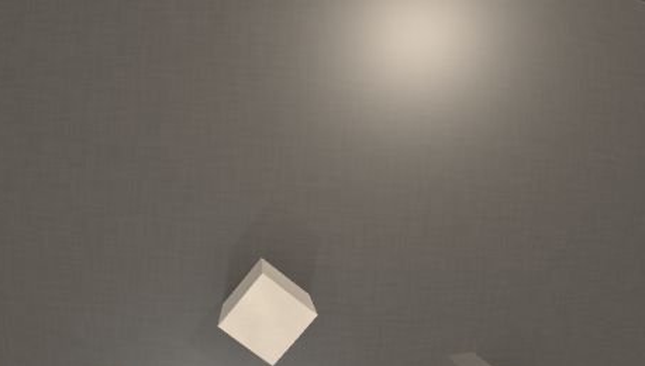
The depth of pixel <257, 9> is 27 cm.
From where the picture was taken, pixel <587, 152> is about 31 cm away.
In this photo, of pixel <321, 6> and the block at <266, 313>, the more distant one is pixel <321, 6>.
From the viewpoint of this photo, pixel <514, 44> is 30 cm away.
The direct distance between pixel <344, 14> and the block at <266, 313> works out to 19 cm.
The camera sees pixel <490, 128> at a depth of 30 cm.
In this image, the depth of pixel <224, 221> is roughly 27 cm.
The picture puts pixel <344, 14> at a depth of 28 cm.
